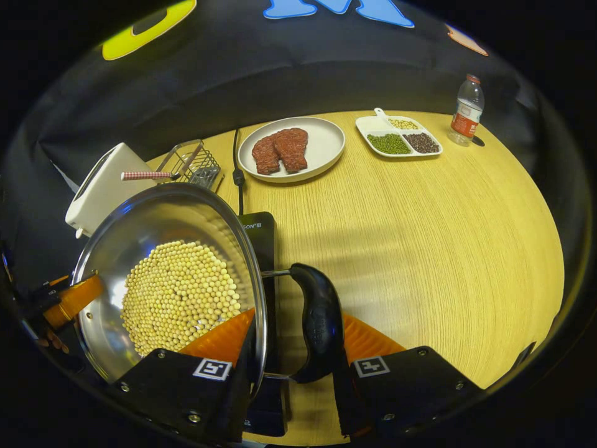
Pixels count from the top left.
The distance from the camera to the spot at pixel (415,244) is 9.2 inches.
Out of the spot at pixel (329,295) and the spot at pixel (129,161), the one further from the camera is the spot at pixel (129,161).
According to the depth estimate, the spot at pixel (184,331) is 5.6 inches from the camera.
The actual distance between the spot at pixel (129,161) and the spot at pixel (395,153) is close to 20.7 inches.
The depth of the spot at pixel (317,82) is 13.6 inches.
